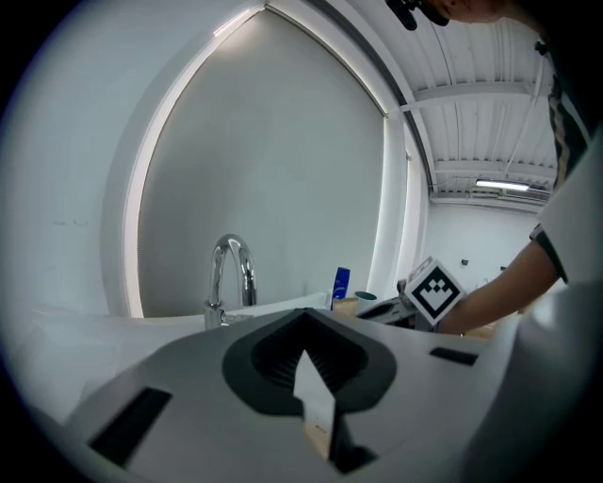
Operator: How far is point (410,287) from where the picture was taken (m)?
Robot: Estimated at 0.16 metres.
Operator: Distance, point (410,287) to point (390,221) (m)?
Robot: It comes to 1.23 metres.
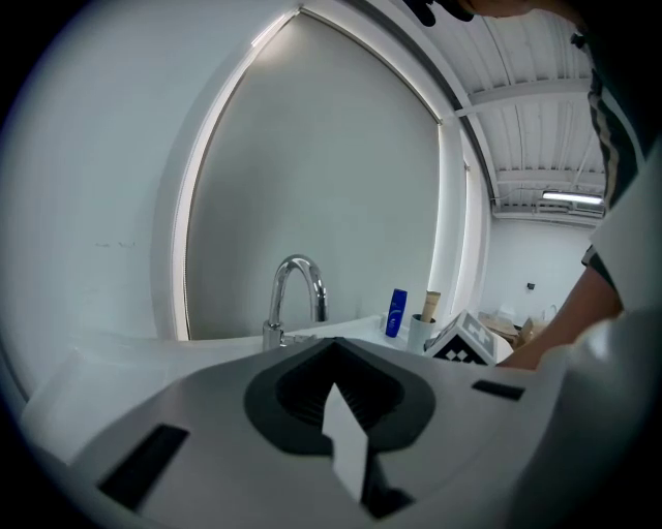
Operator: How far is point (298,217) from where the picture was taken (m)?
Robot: Estimated at 0.50 metres.
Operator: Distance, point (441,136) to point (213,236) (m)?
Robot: It comes to 1.93 metres.
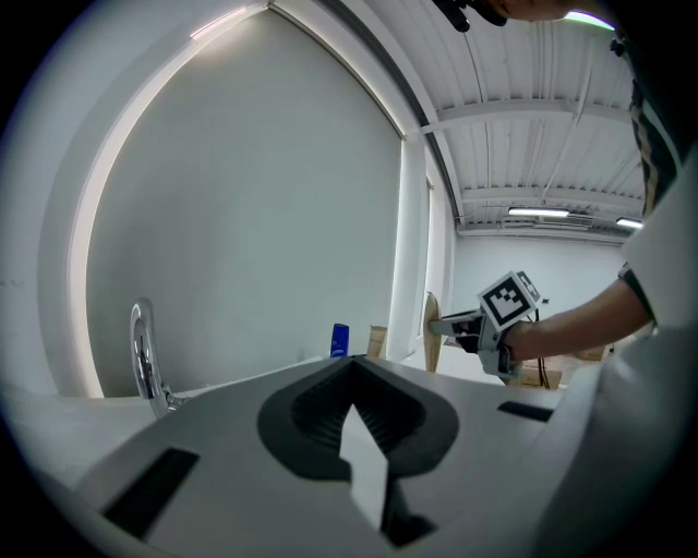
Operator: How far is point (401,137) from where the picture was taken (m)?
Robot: Estimated at 1.26 metres.
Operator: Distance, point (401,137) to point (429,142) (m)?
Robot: It comes to 0.55 metres.
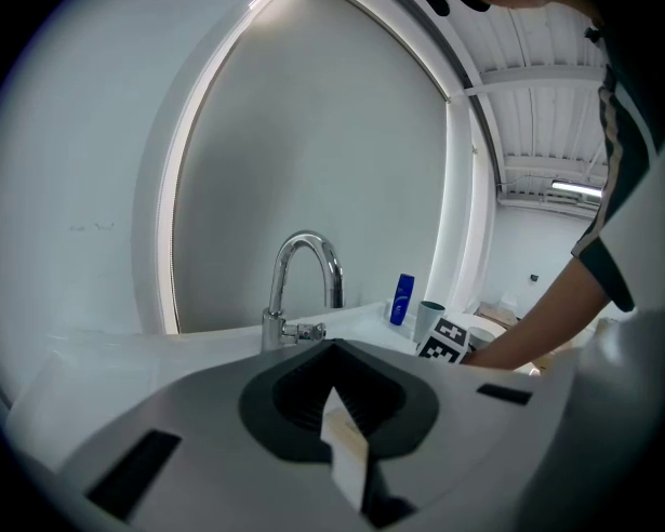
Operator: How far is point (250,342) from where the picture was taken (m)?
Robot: Estimated at 0.33 metres.
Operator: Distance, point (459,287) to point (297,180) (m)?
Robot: It comes to 2.31 metres.
